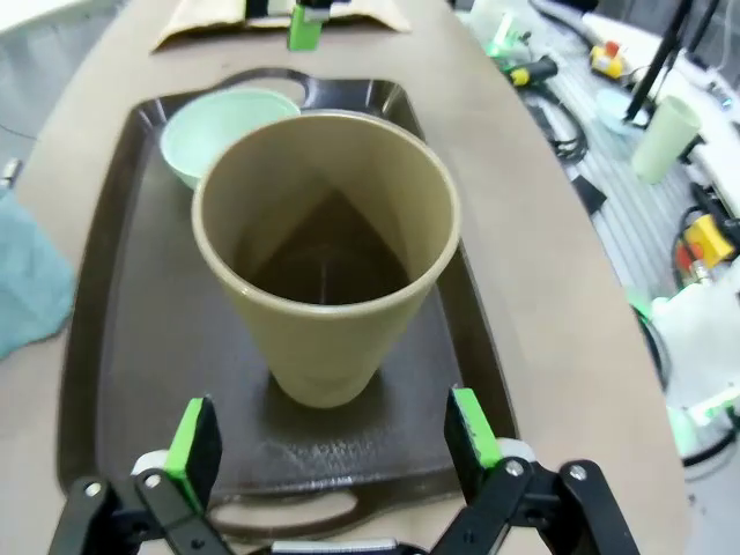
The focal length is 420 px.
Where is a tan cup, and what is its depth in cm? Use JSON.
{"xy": [325, 178], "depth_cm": 18.0}
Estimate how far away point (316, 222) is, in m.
0.207
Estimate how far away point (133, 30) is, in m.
0.513
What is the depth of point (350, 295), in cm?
25.4
